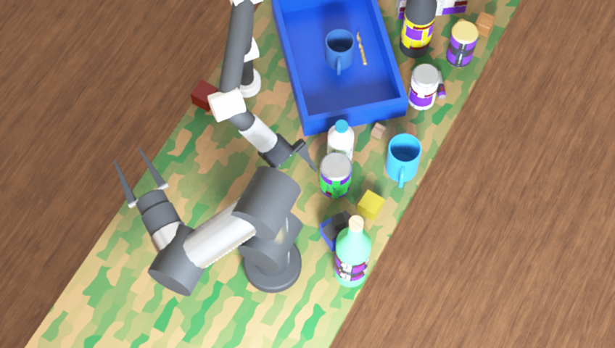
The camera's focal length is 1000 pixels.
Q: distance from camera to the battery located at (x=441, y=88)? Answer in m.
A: It's about 2.52 metres away.
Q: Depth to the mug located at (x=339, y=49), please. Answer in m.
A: The mug located at (x=339, y=49) sits about 2.58 metres away.
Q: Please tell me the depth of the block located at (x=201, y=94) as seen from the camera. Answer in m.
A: Roughly 2.48 metres from the viewpoint.
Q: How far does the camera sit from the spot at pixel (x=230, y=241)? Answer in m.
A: Roughly 2.01 metres from the viewpoint.
